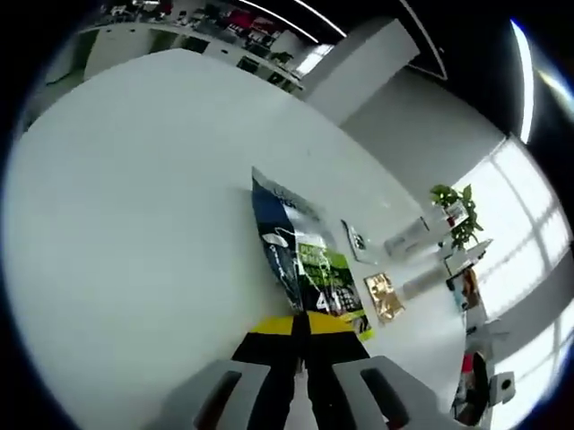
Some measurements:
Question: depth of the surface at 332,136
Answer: 16 in.

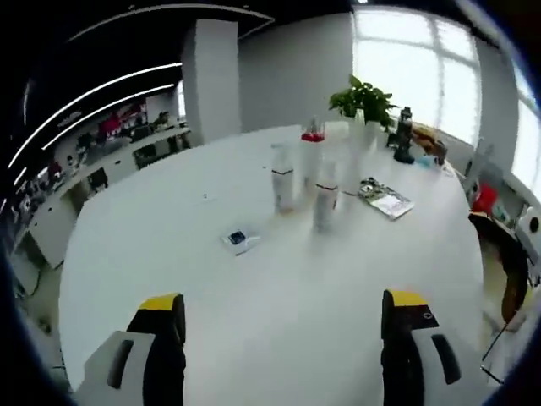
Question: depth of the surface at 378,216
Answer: 12 in.

